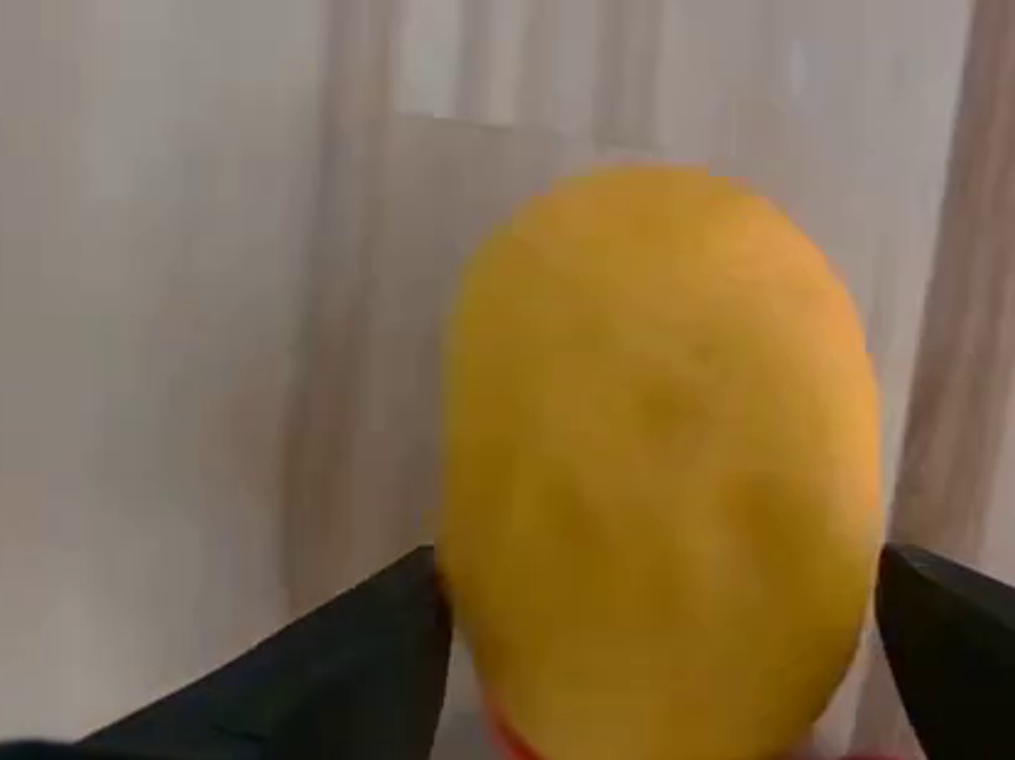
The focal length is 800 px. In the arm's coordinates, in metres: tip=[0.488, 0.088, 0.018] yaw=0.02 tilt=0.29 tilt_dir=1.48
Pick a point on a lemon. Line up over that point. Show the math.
Lemon: pixel (660, 479)
Spot straight below the gripper: (683, 575)
Gap right in the image ≈ -0.006 m
Gap up in the image ≈ 0.016 m
Image right, in the arm's axes = (cos(yaw), sin(yaw)) = (cos(0.02), sin(0.02)) = (1.000, 0.020)
Image up, in the arm's axes = (-sin(yaw), cos(yaw)) = (-0.020, 1.000)
Move = gap right · image right + gap up · image up = -0.006 · (1.000, 0.020) + 0.016 · (-0.020, 1.000) = (-0.006, 0.016) m
Target = tip + move = (0.488, 0.088) + (-0.006, 0.016) = (0.482, 0.104) m
Length of the move = √((-0.006)² + 0.016²) = 0.017 m
Already lined up (within 0.02 m)? 0.017 < 0.02, so yes
